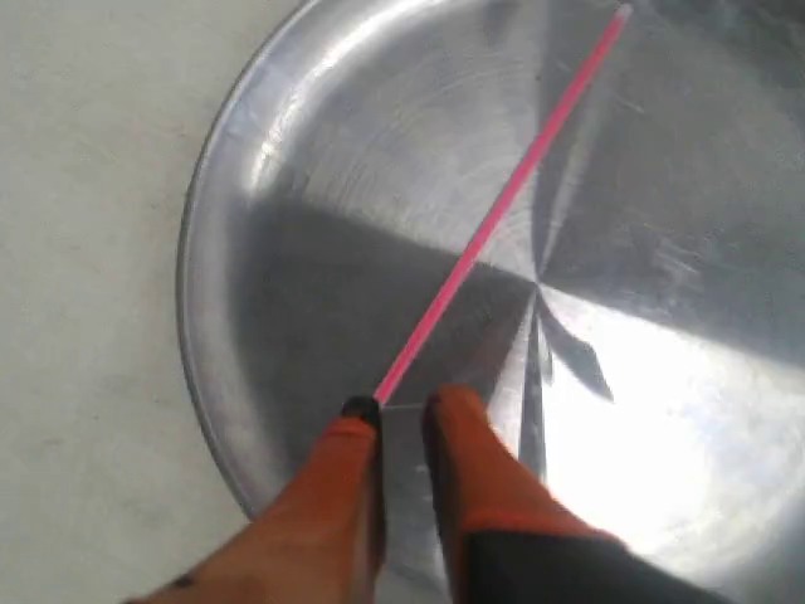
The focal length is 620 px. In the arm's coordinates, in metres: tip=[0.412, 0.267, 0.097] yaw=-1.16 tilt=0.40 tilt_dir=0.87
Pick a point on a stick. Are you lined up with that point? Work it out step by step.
Stick: pixel (503, 203)
Spot straight below the gripper: (454, 367)
Gap right in the picture ≈ 0.017 m
Gap up in the picture ≈ 0.061 m
Picture right, in the arm's axes = (cos(yaw), sin(yaw)) = (cos(-1.16), sin(-1.16)) = (0.399, -0.917)
Picture up, in the arm's axes = (-sin(yaw), cos(yaw)) = (0.917, 0.399)
Move = gap right × picture right + gap up × picture up = 0.017 × (0.399, -0.917) + 0.061 × (0.917, 0.399) = (0.063, 0.009) m
New position = tip + move = (0.412, 0.267) + (0.063, 0.009) = (0.475, 0.276) m
Length of the move = √(0.063² + 0.009²) = 0.064 m
Lined up (within 0.02 m)? 0.064 ≥ 0.02, so no
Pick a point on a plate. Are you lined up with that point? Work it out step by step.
Plate: pixel (315, 151)
Spot straight below the gripper: (454, 367)
Gap right in the picture ≈ -0.057 m
Gap up in the picture ≈ 0.082 m
Picture right, in the arm's axes = (cos(yaw), sin(yaw)) = (cos(-1.16), sin(-1.16)) = (0.399, -0.917)
Picture up, in the arm's axes = (-sin(yaw), cos(yaw)) = (0.917, 0.399)
Move = gap right × picture right + gap up × picture up = -0.057 × (0.399, -0.917) + 0.082 × (0.917, 0.399) = (0.052, 0.085) m
New position = tip + move = (0.412, 0.267) + (0.052, 0.085) = (0.464, 0.352) m
Length of the move = √(0.052² + 0.085²) = 0.100 m
Lined up (within 0.02 m)? 0.100 ≥ 0.02, so no
